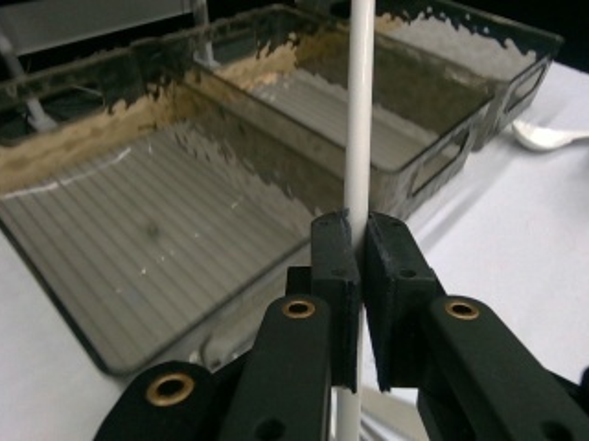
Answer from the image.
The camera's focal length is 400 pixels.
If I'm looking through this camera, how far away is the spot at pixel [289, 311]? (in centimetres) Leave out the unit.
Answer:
7.3
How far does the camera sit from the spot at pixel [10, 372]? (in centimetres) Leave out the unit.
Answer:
23.4
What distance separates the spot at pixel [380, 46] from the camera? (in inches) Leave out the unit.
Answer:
15.3
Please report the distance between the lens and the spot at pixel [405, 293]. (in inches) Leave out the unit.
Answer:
3.0
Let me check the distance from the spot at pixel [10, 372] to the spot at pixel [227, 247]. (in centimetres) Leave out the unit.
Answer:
14.3
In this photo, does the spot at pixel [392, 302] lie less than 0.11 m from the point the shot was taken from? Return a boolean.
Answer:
true
